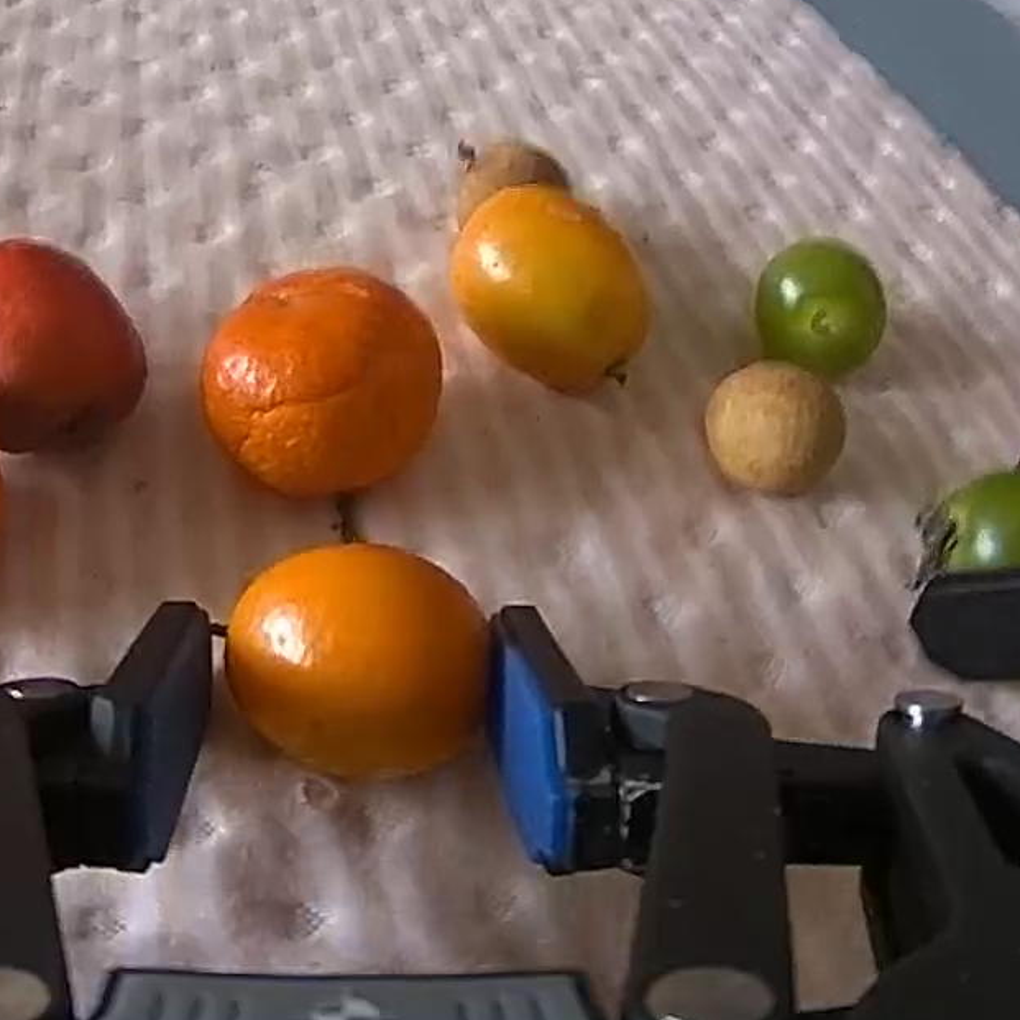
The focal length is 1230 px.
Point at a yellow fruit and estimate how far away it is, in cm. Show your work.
Pixel: (547, 289)
Endpoints: (462, 227), (641, 346)
Apparent size = √((641 - 462)² + (346 - 227)²) = 215 px
Actual size ≈ 3.9 cm
Depth = focal length · actual size / apparent size = 1230 · 3.9 / 215 = 22.3 cm
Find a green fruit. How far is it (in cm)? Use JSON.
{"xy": [818, 306], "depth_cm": 22.0}
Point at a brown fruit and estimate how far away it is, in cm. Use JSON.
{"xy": [511, 166], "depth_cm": 24.3}
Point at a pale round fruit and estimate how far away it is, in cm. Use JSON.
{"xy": [777, 429], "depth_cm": 19.7}
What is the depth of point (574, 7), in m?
0.36
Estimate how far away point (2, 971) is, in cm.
6.3
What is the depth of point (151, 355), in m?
0.23
